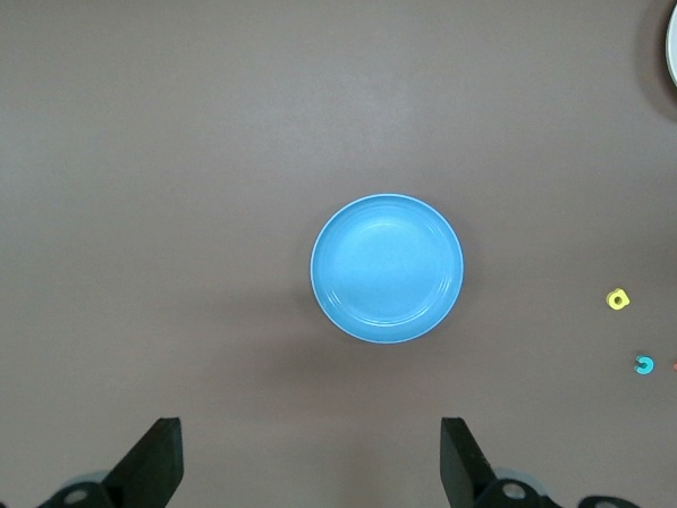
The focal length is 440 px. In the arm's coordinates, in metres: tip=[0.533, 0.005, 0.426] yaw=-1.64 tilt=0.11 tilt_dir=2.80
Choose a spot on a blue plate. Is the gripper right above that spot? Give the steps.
Blue plate: pixel (386, 255)
Where the gripper would land: (342, 246)
Gap right in the image ≈ 0.058 m
Gap up in the image ≈ -0.013 m
Image right, in the arm's axes = (cos(yaw), sin(yaw)) = (cos(-1.64), sin(-1.64)) = (-0.069, -0.998)
Image up, in the arm's axes = (-sin(yaw), cos(yaw)) = (0.998, -0.069)
Move = gap right × image right + gap up × image up = 0.058 × (-0.069, -0.998) + (-0.013) × (0.998, -0.069) = (-0.017, -0.057) m
New position = tip + move = (0.533, 0.005) + (-0.017, -0.057) = (0.516, -0.052) m
Distance to move = √((-0.017)² + (-0.057)²) = 0.059 m
Lined up (within 0.02 m)? 0.059 ≥ 0.02, so no
